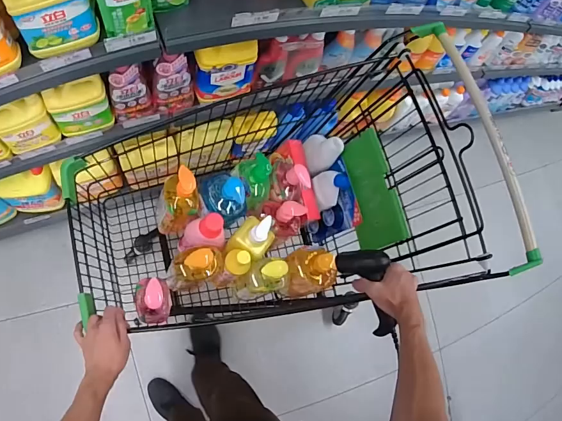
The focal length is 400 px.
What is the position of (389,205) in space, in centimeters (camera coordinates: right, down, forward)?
(24.6, -1.3, 86.3)

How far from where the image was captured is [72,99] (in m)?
0.80

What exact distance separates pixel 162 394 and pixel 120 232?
0.67 metres

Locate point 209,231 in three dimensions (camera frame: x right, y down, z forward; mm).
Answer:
(-141, 41, 775)

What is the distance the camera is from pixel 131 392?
1250mm

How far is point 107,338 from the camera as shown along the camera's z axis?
55.3 centimetres

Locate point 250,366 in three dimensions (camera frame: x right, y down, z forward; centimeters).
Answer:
(-10.0, 61.6, 147.8)

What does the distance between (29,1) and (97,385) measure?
0.64m

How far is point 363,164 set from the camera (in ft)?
3.01

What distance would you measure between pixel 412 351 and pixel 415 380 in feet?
0.17

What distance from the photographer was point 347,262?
68.0cm

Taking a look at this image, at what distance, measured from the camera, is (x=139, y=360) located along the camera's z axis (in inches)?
53.53

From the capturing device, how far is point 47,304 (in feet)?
4.27

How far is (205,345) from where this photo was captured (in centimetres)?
135.3

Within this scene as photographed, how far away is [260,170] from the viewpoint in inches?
33.78
